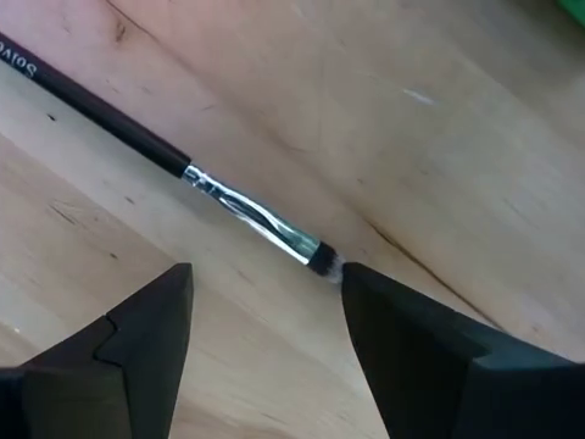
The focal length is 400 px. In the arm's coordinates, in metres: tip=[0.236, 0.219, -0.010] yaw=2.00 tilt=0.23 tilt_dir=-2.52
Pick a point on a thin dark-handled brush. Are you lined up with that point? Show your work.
Thin dark-handled brush: pixel (104, 122)
Going straight down, the gripper lands at: (275, 285)
Error right in the image ≈ -0.045 m
Error up in the image ≈ 0.044 m
Image right, in the arm's axes = (cos(yaw), sin(yaw)) = (cos(2.00), sin(2.00)) = (-0.416, 0.909)
Image up, in the arm's axes = (-sin(yaw), cos(yaw)) = (-0.909, -0.416)
Move = error right × image right + error up × image up = -0.045 × (-0.416, 0.909) + 0.044 × (-0.909, -0.416) = (-0.021, -0.059) m
Goal = tip + move = (0.236, 0.219) + (-0.021, -0.059) = (0.215, 0.160) m
Distance to move = √((-0.021)² + (-0.059)²) = 0.063 m
Lined up (within 0.02 m)? 0.063 ≥ 0.02, so no
